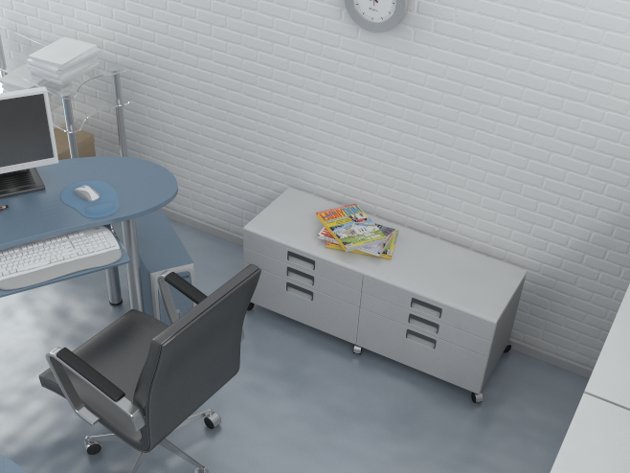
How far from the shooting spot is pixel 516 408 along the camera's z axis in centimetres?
371

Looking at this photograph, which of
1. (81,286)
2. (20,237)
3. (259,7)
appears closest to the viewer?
(20,237)

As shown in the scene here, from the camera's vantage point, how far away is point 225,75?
4.12 meters

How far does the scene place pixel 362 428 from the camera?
3572 millimetres

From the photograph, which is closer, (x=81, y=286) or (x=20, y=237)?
(x=20, y=237)

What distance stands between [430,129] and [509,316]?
90 cm

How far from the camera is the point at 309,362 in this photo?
12.8 feet

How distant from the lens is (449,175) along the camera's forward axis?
376 centimetres

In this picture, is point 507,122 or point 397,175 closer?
point 507,122

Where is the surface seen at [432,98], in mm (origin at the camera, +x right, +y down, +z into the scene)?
(499, -587, 3620)

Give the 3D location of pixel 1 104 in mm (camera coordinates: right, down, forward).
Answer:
(-1188, -497, 3334)

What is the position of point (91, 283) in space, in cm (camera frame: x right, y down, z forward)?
(-111, 24, 428)

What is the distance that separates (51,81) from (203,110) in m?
0.72

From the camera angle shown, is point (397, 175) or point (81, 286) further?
point (81, 286)

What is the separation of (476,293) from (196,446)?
4.36 feet

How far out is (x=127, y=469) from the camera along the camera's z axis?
11.0 feet

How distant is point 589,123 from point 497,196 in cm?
54

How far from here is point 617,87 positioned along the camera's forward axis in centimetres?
320

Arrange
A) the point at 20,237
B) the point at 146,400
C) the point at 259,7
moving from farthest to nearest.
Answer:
the point at 259,7, the point at 20,237, the point at 146,400

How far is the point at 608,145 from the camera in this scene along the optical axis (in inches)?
131

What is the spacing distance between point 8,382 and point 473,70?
237 centimetres

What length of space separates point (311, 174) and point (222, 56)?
0.69m

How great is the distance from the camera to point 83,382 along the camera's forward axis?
10.2 ft
